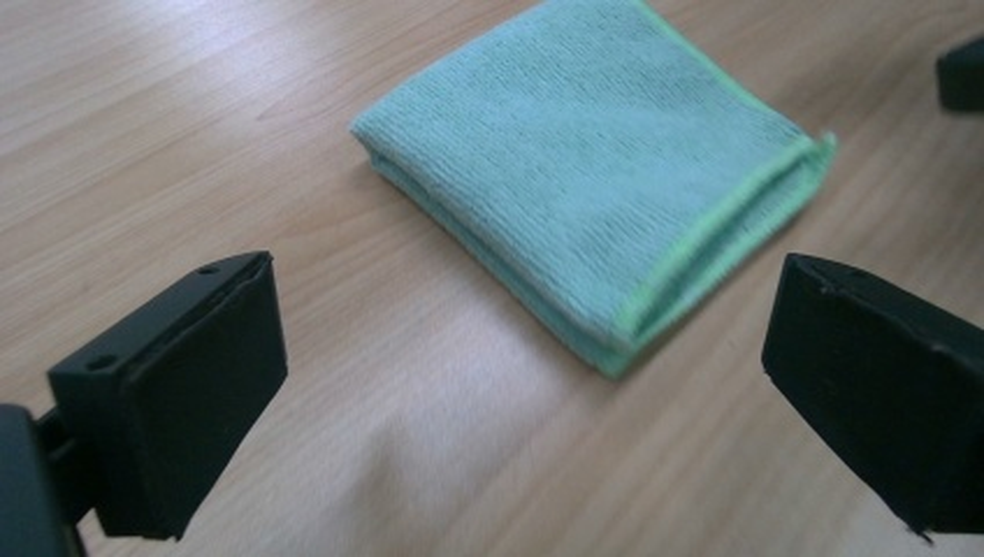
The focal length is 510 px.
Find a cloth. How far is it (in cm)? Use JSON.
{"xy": [592, 175], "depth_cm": 16.0}
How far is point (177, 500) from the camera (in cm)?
6.5
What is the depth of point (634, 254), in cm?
14.3
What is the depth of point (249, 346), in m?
0.080
